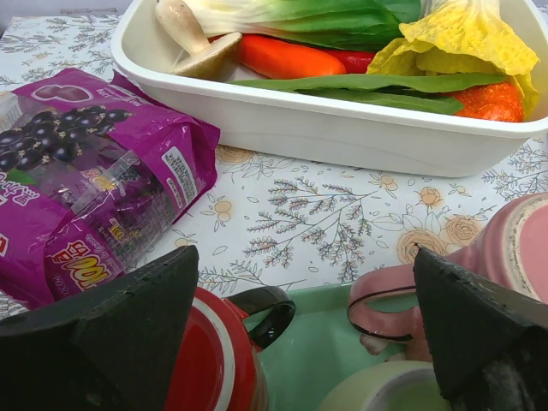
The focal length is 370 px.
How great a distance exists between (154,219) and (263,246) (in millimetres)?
77

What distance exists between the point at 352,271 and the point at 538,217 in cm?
13.7

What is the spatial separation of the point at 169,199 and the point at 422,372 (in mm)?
192

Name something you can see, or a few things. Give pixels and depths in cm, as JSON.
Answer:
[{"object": "red mug", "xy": [217, 364], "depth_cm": 13.9}, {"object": "tray", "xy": [321, 342], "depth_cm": 22.7}, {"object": "pale green mug", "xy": [375, 392], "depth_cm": 11.6}]

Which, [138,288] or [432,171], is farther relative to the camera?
[432,171]

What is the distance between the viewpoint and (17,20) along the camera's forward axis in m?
0.460

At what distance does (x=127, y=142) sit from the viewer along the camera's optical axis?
0.768 ft

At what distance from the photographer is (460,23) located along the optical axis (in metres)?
0.279

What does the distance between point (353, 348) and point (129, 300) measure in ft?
0.541

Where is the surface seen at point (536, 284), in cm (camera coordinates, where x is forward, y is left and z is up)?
(12.3, -9.4, -2.9)

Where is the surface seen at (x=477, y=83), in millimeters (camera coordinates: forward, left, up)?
(263, -153, 92)

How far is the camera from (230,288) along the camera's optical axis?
254 millimetres

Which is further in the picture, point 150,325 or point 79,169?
point 79,169

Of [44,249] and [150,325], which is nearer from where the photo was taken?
[150,325]

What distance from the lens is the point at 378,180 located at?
30.9cm

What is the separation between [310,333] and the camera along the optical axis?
23.0 cm

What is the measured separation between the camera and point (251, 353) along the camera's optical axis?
14.6cm

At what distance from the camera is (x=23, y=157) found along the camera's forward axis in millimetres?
223
